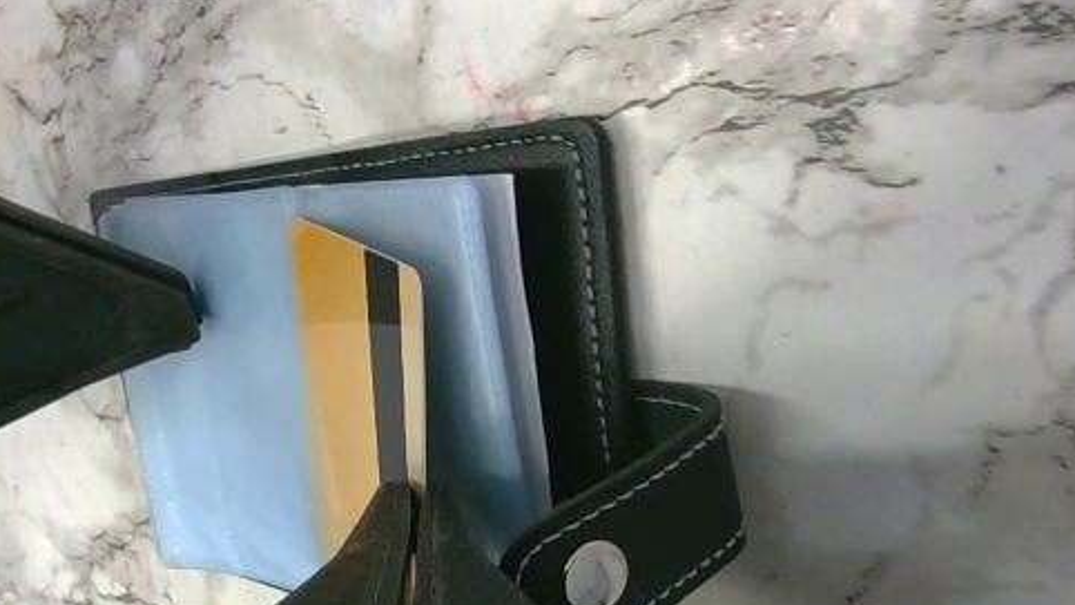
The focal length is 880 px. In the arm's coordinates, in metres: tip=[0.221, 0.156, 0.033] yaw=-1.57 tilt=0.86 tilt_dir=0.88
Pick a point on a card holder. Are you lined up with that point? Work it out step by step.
Card holder: pixel (643, 523)
Going straight down, the gripper lands at: (503, 462)
Gap right in the image ≈ 0.043 m
Gap up in the image ≈ 0.014 m, after correcting for the viewing angle (in raw pixels, the point is below the landing spot)
Image right, in the arm's axes = (cos(yaw), sin(yaw)) = (cos(-1.57), sin(-1.57)) = (0.001, -1.000)
Image up, in the arm's axes = (-sin(yaw), cos(yaw)) = (1.000, 0.001)
Move = gap right * image right + gap up * image up = 0.043 * (0.001, -1.000) + 0.014 * (1.000, 0.001) = (0.014, -0.043) m
Target = tip + move = (0.221, 0.156) + (0.014, -0.043) = (0.235, 0.113) m
Distance to move = sqrt(0.014^2 + (-0.043)^2) = 0.045 m
Lined up (within 0.02 m)? 0.045 >= 0.02, so no
